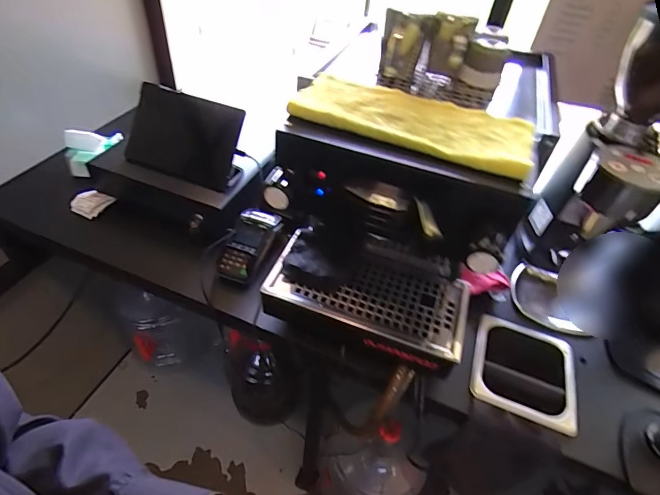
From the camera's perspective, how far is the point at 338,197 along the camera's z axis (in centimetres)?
56.5

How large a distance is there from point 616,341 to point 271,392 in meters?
1.03

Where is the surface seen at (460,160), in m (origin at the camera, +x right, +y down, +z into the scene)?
(0.148, -0.099, 0.464)

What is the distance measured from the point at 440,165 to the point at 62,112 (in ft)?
4.22

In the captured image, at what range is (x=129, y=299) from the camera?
4.231ft

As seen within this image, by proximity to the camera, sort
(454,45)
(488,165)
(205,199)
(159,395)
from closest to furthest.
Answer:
(488,165) < (454,45) < (205,199) < (159,395)

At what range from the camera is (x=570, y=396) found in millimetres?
672

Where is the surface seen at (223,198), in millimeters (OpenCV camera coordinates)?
(-216, -99, 813)

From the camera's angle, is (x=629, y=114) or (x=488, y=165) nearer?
(x=488, y=165)

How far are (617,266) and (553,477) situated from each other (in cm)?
90.5

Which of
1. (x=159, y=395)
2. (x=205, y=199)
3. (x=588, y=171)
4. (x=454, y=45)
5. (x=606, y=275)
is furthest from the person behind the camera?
(x=159, y=395)

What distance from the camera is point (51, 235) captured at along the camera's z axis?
81.0 centimetres

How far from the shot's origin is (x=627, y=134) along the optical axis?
28.09 inches

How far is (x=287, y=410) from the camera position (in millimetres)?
1421

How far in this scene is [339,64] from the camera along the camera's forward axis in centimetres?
103.6

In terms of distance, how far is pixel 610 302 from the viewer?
88.6 cm

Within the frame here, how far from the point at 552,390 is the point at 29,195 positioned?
113.8 cm

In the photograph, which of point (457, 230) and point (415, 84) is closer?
point (457, 230)

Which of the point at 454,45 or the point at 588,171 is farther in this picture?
the point at 588,171

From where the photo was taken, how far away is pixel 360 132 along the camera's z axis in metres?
0.49

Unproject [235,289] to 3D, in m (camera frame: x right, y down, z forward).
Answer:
(-0.186, 0.082, 0.787)

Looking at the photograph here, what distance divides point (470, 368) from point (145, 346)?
119.1cm

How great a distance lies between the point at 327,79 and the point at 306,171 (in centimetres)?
18.0
